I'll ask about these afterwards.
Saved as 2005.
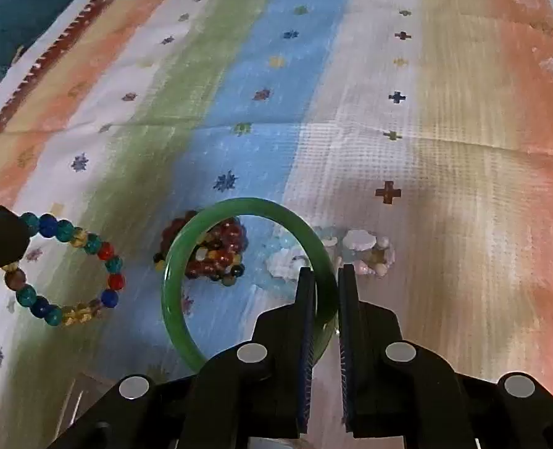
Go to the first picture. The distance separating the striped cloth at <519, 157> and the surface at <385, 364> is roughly 0.28 m.
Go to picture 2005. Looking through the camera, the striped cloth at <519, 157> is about 0.27 m away.
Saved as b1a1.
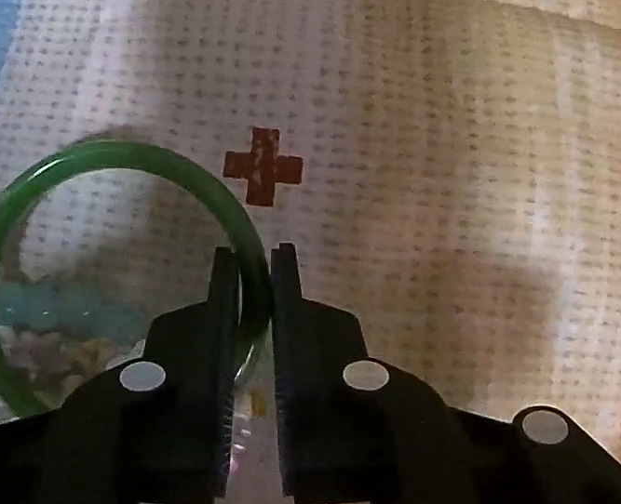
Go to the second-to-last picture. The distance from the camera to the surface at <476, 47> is 0.36 m.
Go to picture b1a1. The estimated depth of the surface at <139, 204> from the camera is 0.14 m.
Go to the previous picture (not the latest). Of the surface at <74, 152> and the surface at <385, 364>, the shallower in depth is the surface at <385, 364>.
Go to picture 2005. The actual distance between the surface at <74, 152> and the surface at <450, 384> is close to 0.45 m.
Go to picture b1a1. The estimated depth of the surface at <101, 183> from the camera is 0.14 m.
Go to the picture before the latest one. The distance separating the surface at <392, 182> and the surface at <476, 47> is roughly 0.23 m.
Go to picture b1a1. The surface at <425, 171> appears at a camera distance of 0.14 m.
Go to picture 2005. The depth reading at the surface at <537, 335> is 0.20 m.
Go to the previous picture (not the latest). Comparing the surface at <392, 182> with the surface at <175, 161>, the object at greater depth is the surface at <175, 161>.
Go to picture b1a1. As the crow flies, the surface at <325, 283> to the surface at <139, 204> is 0.05 m.
